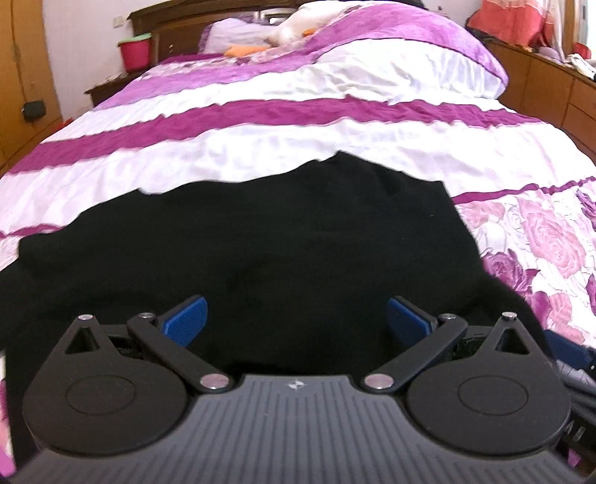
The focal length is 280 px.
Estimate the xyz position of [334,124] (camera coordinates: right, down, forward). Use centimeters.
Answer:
(5.9, -17.7, 42.2)

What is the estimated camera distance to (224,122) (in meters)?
0.458

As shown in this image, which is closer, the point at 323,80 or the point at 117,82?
the point at 323,80

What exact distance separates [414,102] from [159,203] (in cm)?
57.4

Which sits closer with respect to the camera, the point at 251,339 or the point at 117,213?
the point at 251,339

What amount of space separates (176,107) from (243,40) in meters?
1.165

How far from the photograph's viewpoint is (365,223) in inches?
9.96

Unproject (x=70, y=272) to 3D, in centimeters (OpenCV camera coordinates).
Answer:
(-22.1, 3.7, 20.2)

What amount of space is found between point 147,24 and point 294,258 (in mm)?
2181

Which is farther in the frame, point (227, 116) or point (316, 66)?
point (316, 66)

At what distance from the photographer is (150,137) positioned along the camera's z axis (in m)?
0.456

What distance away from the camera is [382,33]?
656mm

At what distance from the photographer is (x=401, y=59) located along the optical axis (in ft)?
2.024

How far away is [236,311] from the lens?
189 millimetres

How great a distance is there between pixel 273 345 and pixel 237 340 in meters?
0.024

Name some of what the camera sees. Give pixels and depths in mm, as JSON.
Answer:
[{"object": "black sweater", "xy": [260, 242], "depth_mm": 240}, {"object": "bedspread", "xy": [298, 141], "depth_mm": 375}]

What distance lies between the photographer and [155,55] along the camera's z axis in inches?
56.99

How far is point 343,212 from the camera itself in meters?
0.264
